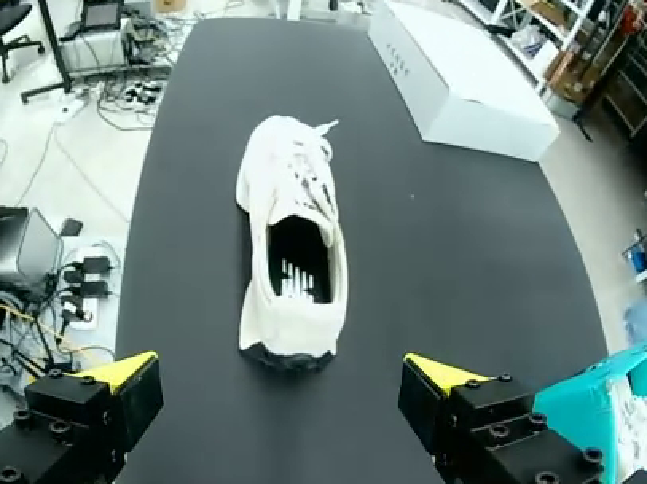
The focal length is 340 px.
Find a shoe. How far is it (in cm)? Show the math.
Position in the image: (286, 271)
Opposite edges: (251, 244), (342, 242)
Apparent size = sqrt((342 - 251)^2 + (244 - 242)^2) = 91 px
True size ≈ 7.5 cm
Distance from the camera = focal length * true size / apparent size = 340 * 7.5 / 91 = 28.0 cm
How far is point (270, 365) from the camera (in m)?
0.30
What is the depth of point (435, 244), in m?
0.39
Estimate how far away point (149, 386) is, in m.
0.10
